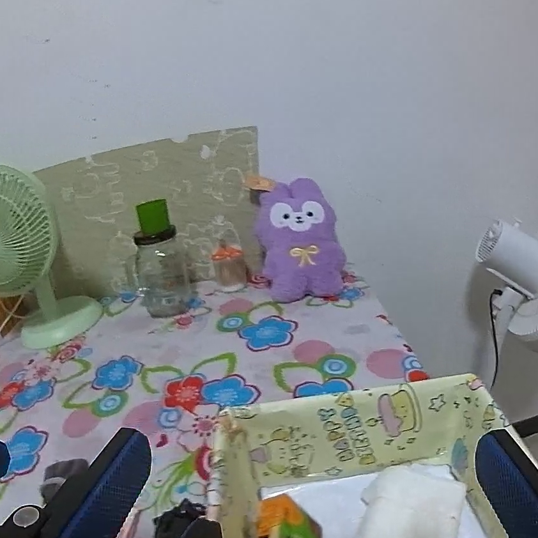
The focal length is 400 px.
Query: Seen from the wrist camera, is moving the yellow cartoon-print box at column 359, row 431 toward the green fan a move to the right or to the left?
(A) left
(B) right
Result: (A) left
Query: which direction does the purple plush need to be dragged to reach the green fan, right or left?
(A) right
(B) left
Result: (B) left
Query: When the yellow cartoon-print box at column 359, row 431 is moved to the purple plush, is the motion up or down in the image?
(A) down
(B) up
Result: (B) up
Query: Say whether the yellow cartoon-print box at column 359, row 431 appears up or down from the green fan in the image.
(A) up
(B) down
Result: (B) down
